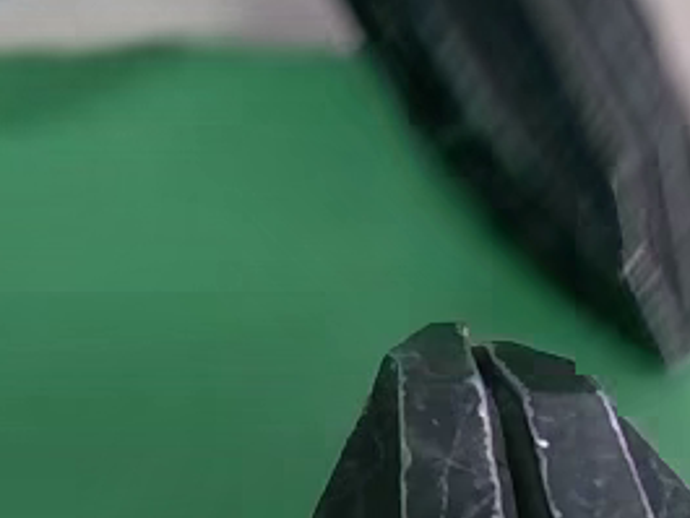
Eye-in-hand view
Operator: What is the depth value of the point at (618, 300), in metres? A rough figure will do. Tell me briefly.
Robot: The point at (618, 300) sits 0.12 m from the camera.
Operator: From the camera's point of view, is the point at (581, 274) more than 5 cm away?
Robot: Yes.
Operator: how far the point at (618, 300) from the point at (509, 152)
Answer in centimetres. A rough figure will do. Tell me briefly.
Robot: A string stretched from the point at (618, 300) to the point at (509, 152) would measure 2 cm.
